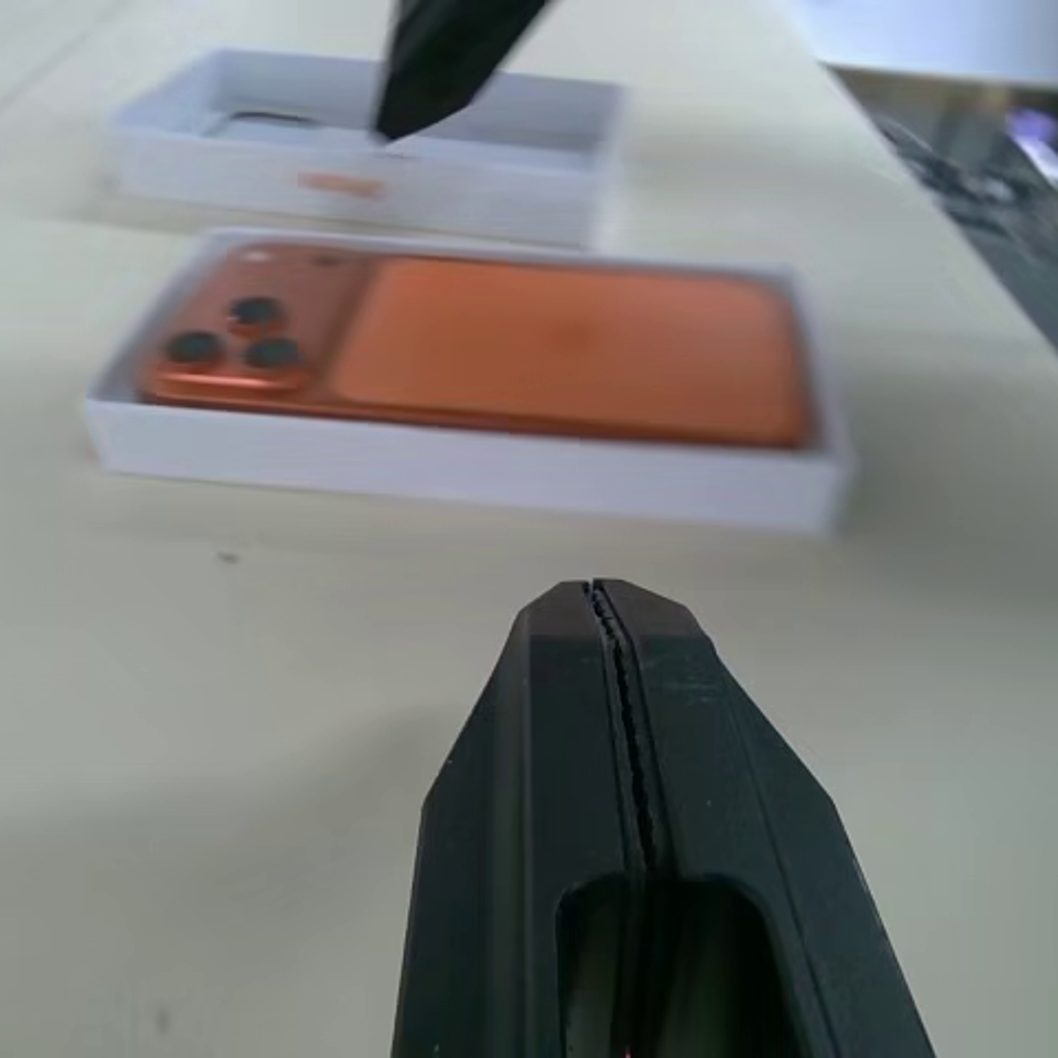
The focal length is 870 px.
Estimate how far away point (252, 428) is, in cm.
19.0
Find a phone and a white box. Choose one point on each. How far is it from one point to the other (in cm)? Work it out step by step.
Phone: at (261, 314), depth ≈ 21.7 cm
White box: at (316, 166), depth ≈ 28.0 cm
Difference in the image plane ≈ 6.4 cm
Depth difference = 28.0 − 21.7 = 6.3 cm
Straight-line distance = √(difference in the image plane² + depth difference²) = √(6.4² + 6.3²) = 9.0 cm
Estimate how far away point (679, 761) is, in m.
0.065
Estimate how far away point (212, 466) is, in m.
0.189
